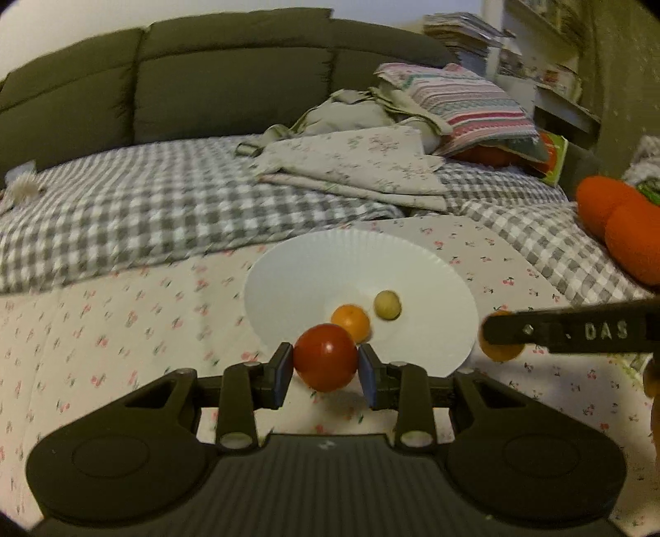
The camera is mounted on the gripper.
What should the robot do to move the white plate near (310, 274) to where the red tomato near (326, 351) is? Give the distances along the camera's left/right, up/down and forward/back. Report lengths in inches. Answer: 0.6 to the right / 1.5 down / 6.9 back
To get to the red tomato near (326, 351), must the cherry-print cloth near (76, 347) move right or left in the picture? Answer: right
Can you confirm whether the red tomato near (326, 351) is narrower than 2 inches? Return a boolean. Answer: true
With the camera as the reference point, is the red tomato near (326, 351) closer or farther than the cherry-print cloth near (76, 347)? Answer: closer
